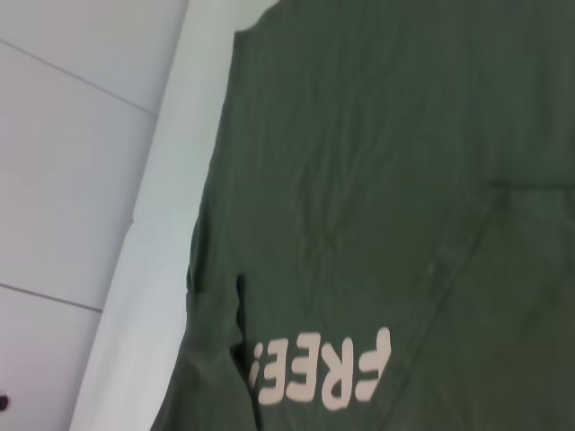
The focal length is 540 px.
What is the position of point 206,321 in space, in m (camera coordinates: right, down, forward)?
(-0.093, 0.112, 0.586)

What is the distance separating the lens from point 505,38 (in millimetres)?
381

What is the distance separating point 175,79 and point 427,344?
830 millimetres

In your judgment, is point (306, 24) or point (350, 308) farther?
point (306, 24)

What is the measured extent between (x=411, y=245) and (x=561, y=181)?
110mm

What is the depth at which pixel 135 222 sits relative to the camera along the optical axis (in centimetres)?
93.9

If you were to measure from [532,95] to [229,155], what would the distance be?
421mm

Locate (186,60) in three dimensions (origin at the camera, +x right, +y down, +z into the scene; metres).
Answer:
(-0.199, -0.293, 1.022)

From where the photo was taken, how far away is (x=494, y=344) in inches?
12.03

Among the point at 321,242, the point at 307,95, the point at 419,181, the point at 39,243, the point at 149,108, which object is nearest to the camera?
the point at 419,181

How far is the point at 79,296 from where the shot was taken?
0.917 m

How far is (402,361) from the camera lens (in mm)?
354

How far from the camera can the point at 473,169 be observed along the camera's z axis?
14.28 inches

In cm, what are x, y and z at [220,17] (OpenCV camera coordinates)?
(-12.4, -34.3, 93.9)

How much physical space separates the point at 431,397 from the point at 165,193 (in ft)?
2.032

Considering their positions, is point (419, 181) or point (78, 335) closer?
point (419, 181)

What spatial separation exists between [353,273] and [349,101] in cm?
17.9

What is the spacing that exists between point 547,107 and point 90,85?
866 mm

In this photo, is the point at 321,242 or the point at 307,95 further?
the point at 307,95

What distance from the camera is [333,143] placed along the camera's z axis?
51.0cm

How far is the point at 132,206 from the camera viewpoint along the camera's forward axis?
3.289 feet

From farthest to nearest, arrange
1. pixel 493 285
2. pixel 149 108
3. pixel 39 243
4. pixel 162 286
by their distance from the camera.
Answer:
pixel 149 108, pixel 39 243, pixel 162 286, pixel 493 285

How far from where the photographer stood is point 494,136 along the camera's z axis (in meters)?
0.358
